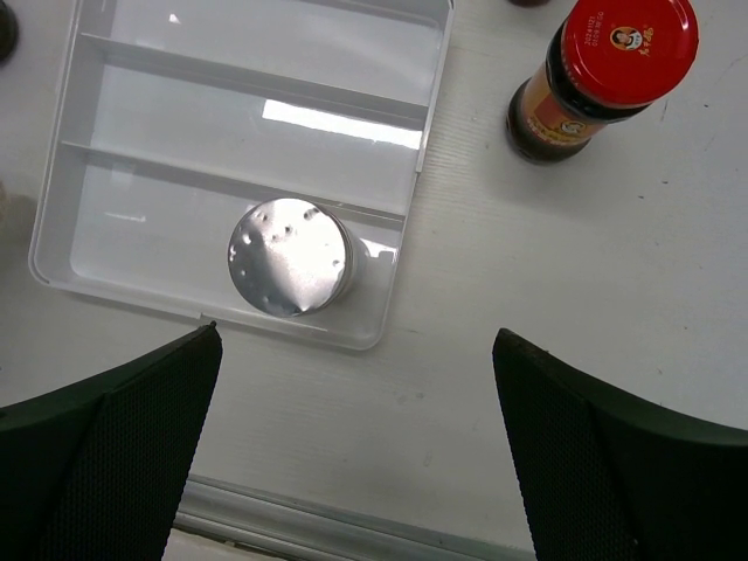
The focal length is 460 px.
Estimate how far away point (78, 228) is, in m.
0.37
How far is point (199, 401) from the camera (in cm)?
13.3
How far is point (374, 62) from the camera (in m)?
0.36
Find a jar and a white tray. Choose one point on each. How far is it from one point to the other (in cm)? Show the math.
Jar: at (616, 55), depth ≈ 22.8 cm
White tray: at (203, 110), depth ≈ 36.3 cm
Offset in the image plane ≈ 25.9 cm
Depth offset = 36.3 - 22.8 = 13.5 cm
Distance = √(offset in the image plane² + depth offset²) = √(25.9² + 13.5²) = 29.2 cm
